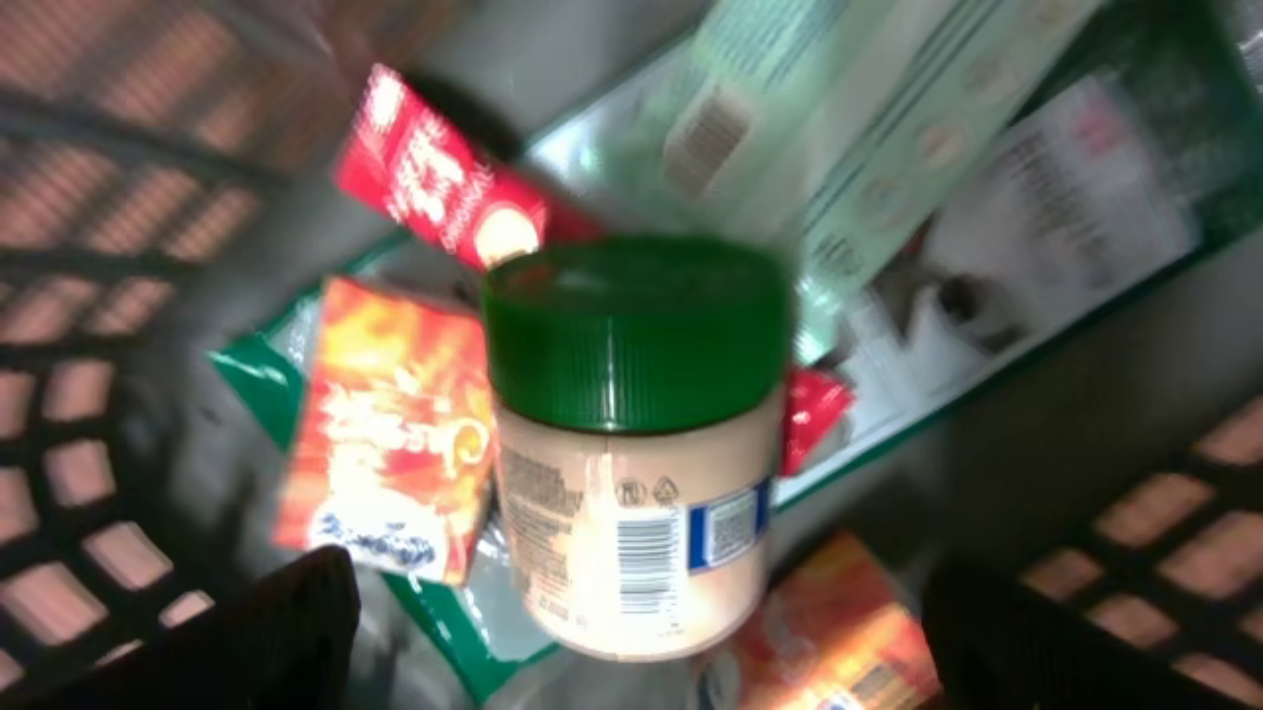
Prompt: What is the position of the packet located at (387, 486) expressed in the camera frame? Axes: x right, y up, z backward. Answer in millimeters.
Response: -63, -33, -163

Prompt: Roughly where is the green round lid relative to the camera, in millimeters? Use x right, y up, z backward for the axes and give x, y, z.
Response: 0, 6, -122

